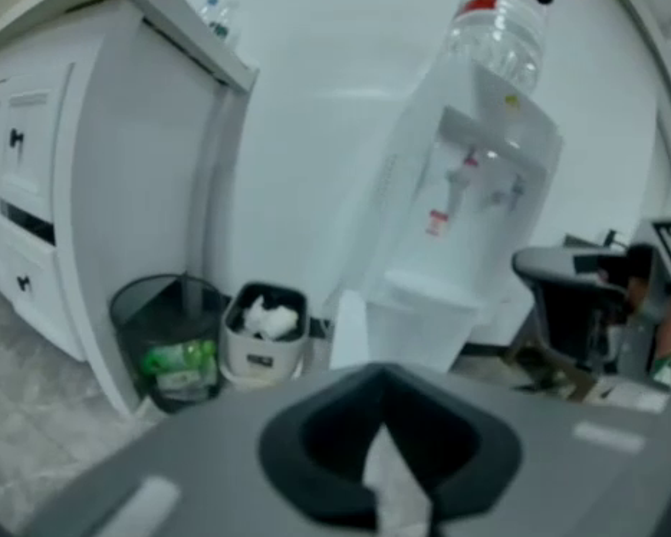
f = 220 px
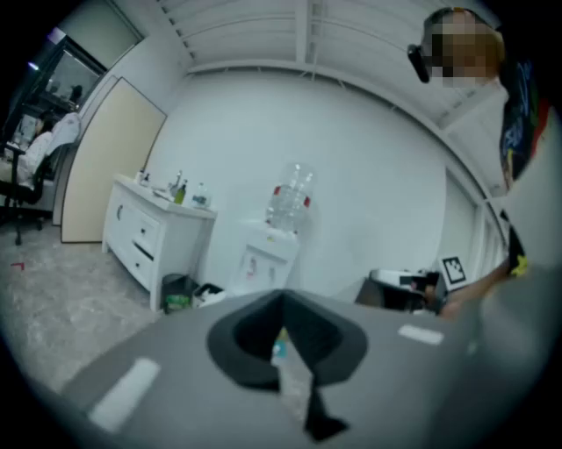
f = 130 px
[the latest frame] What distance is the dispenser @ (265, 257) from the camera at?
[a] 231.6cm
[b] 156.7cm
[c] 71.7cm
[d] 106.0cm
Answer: [c] 71.7cm
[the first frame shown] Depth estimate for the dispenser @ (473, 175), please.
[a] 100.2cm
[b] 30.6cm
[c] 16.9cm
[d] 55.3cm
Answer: [b] 30.6cm
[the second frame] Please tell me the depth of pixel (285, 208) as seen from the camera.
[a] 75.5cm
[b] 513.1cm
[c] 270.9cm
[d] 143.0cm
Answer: [a] 75.5cm
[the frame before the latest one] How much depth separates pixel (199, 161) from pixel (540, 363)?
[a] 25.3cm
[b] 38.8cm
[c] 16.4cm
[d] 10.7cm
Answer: [b] 38.8cm
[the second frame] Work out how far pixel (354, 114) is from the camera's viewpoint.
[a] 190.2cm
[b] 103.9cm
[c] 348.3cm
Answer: [b] 103.9cm
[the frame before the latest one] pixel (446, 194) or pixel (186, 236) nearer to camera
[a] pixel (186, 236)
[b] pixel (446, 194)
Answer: [b] pixel (446, 194)
